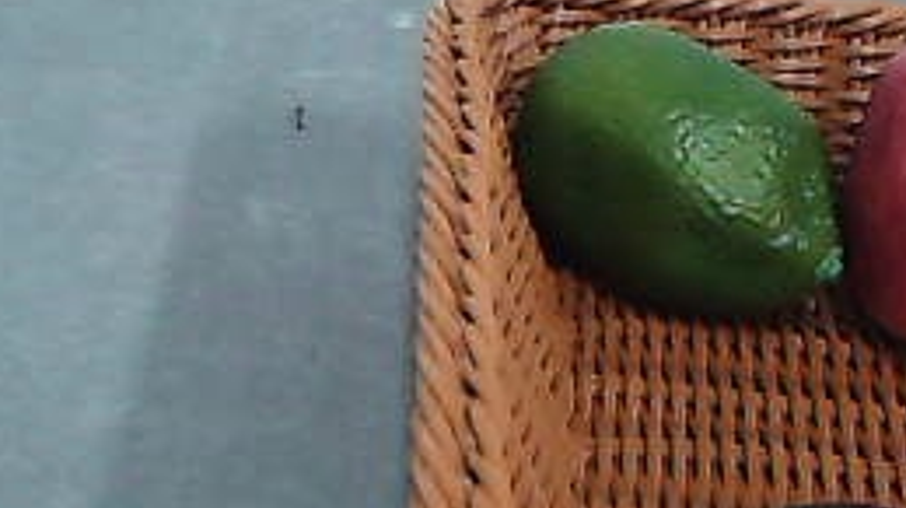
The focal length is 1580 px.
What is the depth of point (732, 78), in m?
0.36
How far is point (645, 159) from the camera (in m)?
0.35
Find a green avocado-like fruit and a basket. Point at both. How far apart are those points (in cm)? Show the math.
Green avocado-like fruit: at (673, 173), depth ~ 34.6 cm
Basket: at (596, 429), depth ~ 33.3 cm
Gap across the image ~ 5.8 cm
Depth gap = 34.6 - 33.3 = 1.3 cm
Distance = sqrt(gap across the image**2 + depth gap**2) = sqrt(5.8**2 + 1.3**2) = 5.9 cm
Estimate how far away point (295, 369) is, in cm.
36.1
